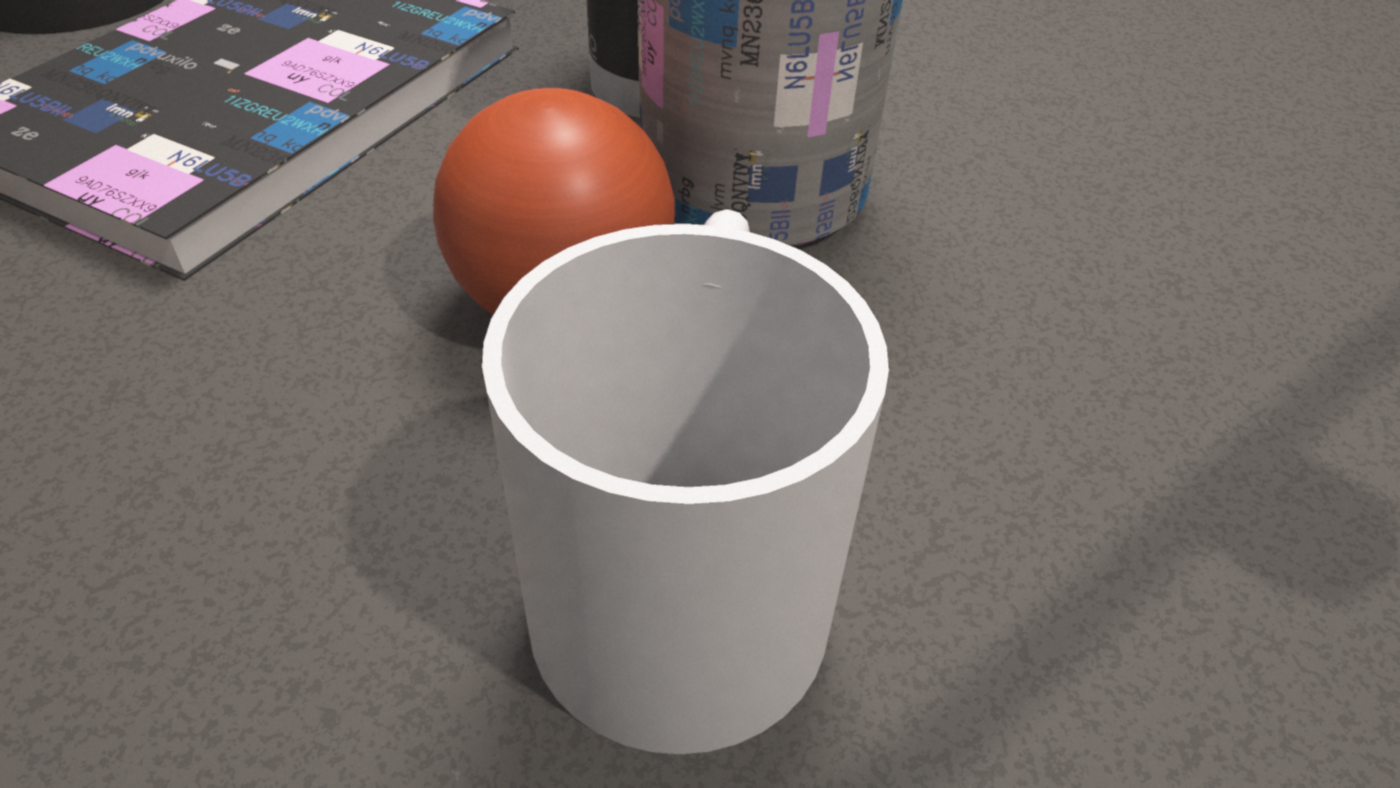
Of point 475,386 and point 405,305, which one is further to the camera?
point 405,305

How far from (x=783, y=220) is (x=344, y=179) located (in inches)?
6.10

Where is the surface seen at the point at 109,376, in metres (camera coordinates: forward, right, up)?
(0.277, -0.164, 0.005)

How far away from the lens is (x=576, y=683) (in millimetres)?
199

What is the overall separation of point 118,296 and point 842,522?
24.2 cm

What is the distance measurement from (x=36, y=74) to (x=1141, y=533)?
1.290 ft

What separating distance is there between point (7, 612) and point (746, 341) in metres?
0.177

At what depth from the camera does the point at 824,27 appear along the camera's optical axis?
0.268 m

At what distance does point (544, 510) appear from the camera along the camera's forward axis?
0.161 metres

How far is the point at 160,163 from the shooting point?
321 millimetres

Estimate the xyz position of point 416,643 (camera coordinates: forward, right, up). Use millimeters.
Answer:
(222, -63, -55)

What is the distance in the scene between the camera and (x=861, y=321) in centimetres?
17.6

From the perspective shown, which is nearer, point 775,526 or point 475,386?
point 775,526

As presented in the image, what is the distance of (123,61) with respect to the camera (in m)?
0.366

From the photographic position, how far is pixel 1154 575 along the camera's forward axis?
0.241 meters

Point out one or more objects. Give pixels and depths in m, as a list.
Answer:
- ball (541,186): 0.247 m

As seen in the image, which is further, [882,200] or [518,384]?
[882,200]

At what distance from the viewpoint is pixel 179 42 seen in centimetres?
37.7
